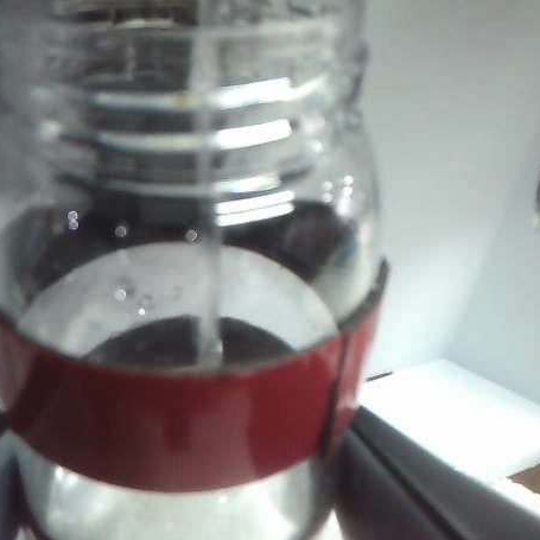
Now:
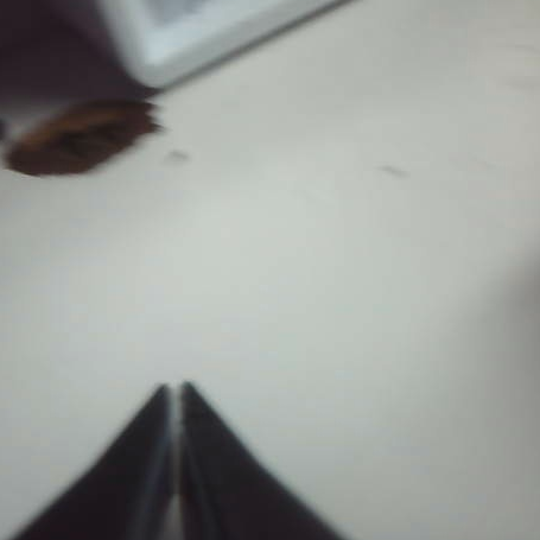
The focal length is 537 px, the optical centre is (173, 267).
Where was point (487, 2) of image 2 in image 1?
out of view
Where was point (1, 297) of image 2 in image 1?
out of view
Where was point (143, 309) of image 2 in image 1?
out of view
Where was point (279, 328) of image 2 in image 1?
out of view
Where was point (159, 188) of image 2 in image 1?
out of view
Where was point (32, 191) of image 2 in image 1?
out of view
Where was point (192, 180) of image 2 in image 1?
out of view
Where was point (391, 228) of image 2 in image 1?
out of view
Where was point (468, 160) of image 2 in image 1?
out of view
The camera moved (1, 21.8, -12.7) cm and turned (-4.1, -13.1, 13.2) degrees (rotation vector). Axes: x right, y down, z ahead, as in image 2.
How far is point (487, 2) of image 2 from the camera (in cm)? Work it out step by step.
In image 1: out of view, so can't triangulate
Estimated depth ≈ 28.1 cm
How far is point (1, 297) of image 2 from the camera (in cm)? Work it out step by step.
In image 1: out of view, so can't triangulate
Estimated depth ≈ 24.0 cm
